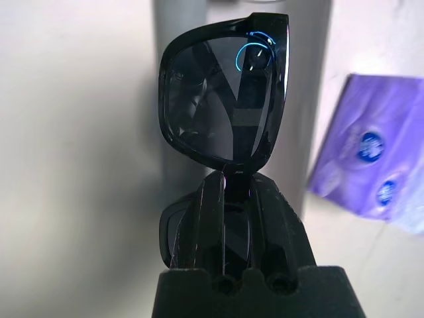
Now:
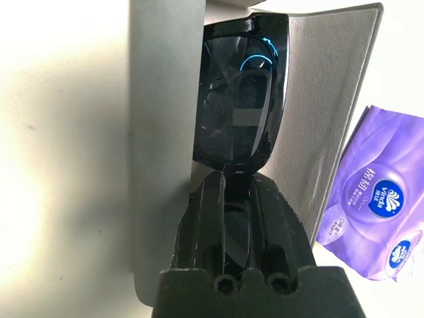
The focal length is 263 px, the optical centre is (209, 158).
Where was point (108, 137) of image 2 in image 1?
[142, 102]
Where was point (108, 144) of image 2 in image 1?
[143, 107]
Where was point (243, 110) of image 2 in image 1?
moved
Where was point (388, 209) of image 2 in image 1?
[372, 155]
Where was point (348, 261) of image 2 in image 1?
[343, 205]
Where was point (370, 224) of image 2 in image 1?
[359, 170]
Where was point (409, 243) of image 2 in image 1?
[392, 183]
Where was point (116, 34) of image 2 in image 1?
[145, 23]
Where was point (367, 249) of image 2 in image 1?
[358, 192]
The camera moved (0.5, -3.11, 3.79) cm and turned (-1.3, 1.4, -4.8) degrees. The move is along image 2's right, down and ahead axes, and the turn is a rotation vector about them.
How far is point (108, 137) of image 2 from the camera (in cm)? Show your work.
Same point in image 1: (142, 102)
Lens distortion: small
Without the rotation = (142, 102) rotated by (1.3, -1.4, 4.8) degrees = (140, 90)
Parallax in y = 90 - 137 = -47 px
Pixels from centre = 90 - 158 = -68 px
Depth = (focal length * move down - pixels from centre * move ahead) / parallax = (263 * (-3.11) - (-68) * 3.79) / (-47) = (-817.93 - (-257.72)) / (-47) = -560.21 / (-47) = 11.9 cm
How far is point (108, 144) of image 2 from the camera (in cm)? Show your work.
Same point in image 1: (143, 107)
Lens distortion: small
Without the rotation = (143, 107) rotated by (1.3, -1.4, 4.8) degrees = (141, 95)
Parallax in y = 95 - 144 = -49 px
Pixels from centre = 95 - 158 = -63 px
Depth = (focal length * move down - pixels from centre * move ahead) / parallax = (263 * (-3.11) - (-63) * 3.79) / (-49) = (-817.93 - (-238.77)) / (-49) = -579.16 / (-49) = 11.8 cm
